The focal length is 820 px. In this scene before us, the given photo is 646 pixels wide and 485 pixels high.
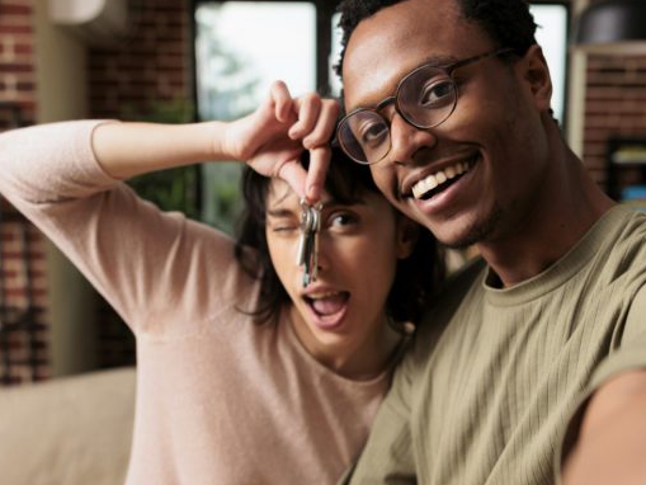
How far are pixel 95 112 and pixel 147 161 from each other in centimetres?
369

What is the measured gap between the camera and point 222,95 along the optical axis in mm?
4833

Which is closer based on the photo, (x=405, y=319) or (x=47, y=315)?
(x=405, y=319)

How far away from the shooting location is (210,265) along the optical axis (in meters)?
1.33

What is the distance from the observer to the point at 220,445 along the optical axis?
123 centimetres

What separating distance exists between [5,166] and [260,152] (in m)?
0.42

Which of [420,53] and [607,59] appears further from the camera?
[607,59]

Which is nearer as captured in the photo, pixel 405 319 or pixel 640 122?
pixel 405 319

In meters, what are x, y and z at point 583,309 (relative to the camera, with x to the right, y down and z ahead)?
(0.25, 0.07, 0.80)

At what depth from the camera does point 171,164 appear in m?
1.16

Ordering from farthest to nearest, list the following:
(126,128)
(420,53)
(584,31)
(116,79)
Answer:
1. (116,79)
2. (584,31)
3. (126,128)
4. (420,53)

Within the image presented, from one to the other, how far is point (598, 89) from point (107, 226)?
412cm

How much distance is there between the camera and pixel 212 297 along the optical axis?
131cm

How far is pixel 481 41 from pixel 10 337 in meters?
3.02

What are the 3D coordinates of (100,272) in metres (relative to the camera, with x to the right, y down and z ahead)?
(-0.35, 0.05, 1.28)

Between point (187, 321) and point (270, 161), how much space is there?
32 cm

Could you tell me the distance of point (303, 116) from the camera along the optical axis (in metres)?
1.05

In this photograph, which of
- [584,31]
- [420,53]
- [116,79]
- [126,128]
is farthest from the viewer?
[116,79]

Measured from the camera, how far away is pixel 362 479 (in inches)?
43.8

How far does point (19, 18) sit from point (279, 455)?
270 cm

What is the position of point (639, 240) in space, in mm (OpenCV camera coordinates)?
(301, -1, 784)

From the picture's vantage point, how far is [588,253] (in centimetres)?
84

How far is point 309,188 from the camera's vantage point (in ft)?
3.48
